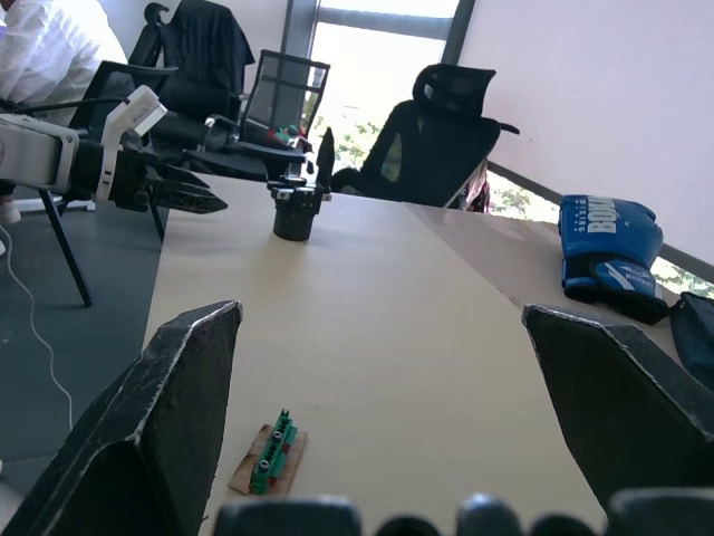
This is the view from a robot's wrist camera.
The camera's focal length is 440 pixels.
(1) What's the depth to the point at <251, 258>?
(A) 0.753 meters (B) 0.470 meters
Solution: (B)
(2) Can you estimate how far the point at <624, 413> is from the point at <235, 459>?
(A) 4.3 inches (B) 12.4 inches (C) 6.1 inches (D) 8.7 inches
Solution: (D)
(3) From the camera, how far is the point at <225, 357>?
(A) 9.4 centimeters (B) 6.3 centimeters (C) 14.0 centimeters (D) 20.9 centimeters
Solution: (A)
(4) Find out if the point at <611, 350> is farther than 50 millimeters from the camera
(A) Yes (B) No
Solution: (A)
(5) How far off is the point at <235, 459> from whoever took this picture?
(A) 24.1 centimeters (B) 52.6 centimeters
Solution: (A)
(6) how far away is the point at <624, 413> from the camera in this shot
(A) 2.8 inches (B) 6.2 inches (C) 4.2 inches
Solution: (A)
